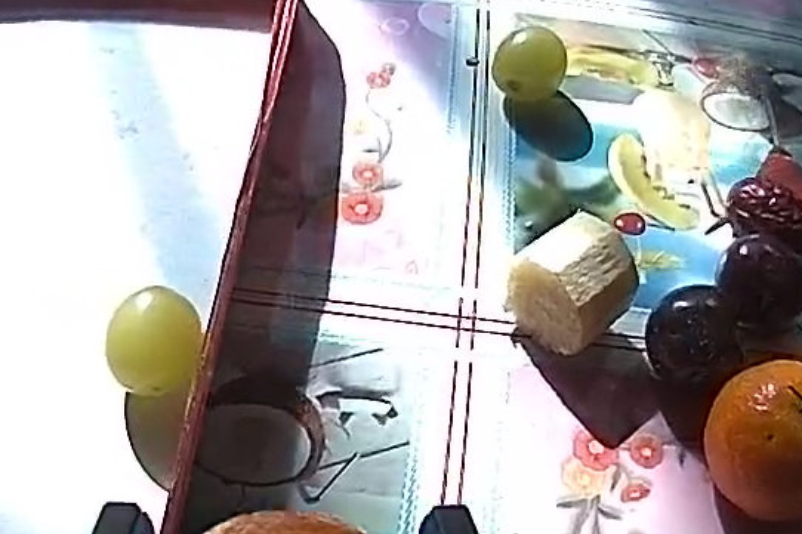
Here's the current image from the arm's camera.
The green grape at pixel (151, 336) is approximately 2.2 cm in width.
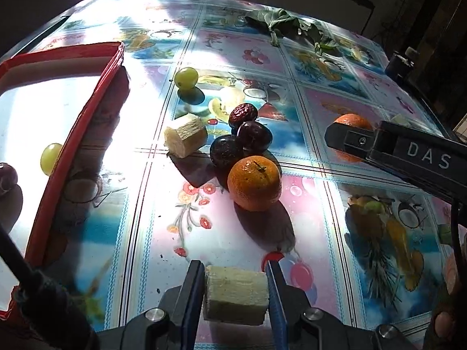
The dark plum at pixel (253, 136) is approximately 2.7 cm in width.
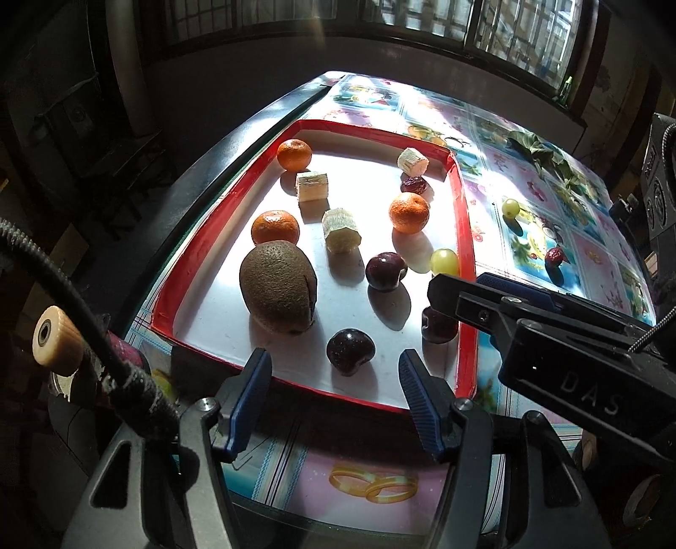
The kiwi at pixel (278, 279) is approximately 4.5 cm in width.
